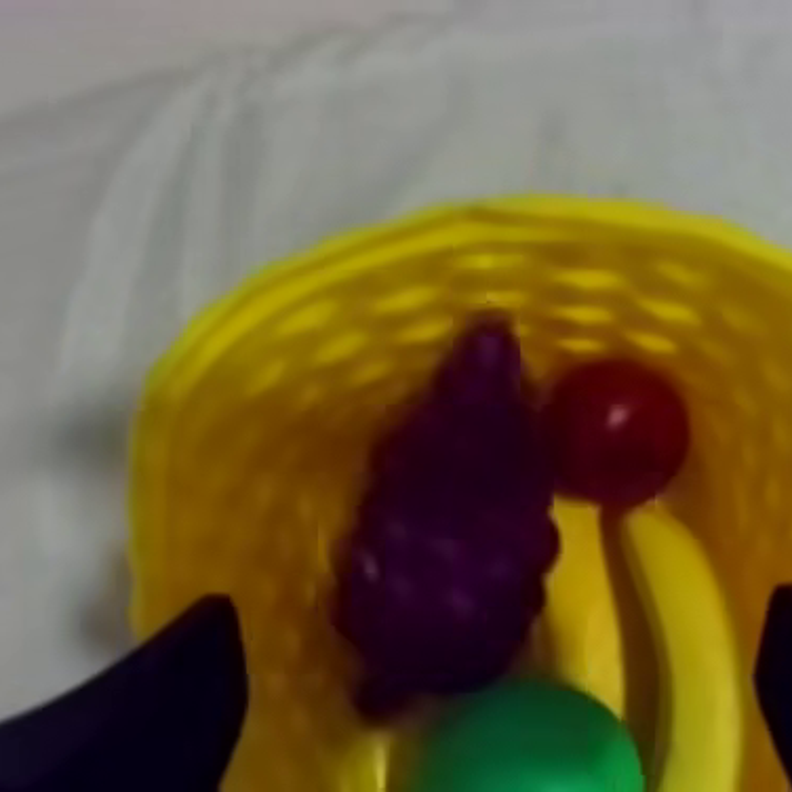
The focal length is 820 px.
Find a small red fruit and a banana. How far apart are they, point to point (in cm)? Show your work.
Small red fruit: at (618, 428), depth ≈ 26.6 cm
Banana: at (683, 635), depth ≈ 25.7 cm
Difference across the image ≈ 7.2 cm
Depth difference = 26.6 − 25.7 = 0.9 cm
Distance = √(difference across the image² + depth difference²) = √(7.2² + 0.9²) = 7.3 cm
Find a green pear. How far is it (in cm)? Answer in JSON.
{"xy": [527, 744], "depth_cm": 23.0}
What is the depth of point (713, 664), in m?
0.253
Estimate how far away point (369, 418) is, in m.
0.274
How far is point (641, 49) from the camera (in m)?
0.333
